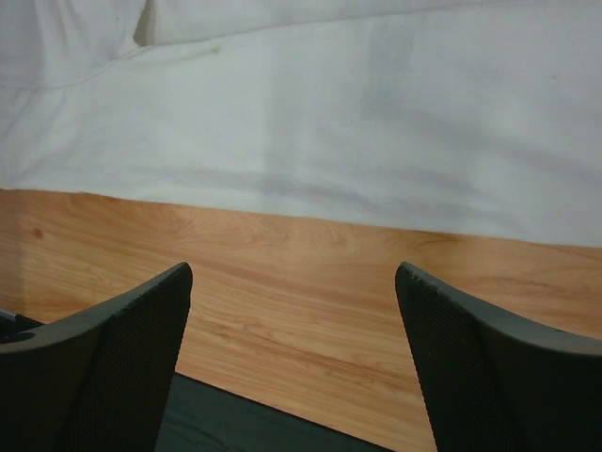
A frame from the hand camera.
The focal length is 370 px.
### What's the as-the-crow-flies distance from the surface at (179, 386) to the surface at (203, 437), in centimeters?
5.8 cm.

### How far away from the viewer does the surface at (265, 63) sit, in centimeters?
27.6 cm.

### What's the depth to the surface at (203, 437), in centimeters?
37.3 cm.

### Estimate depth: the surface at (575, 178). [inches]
8.6 in.

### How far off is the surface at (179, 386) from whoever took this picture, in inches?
14.7 in.

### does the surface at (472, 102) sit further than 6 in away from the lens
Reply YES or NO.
YES.

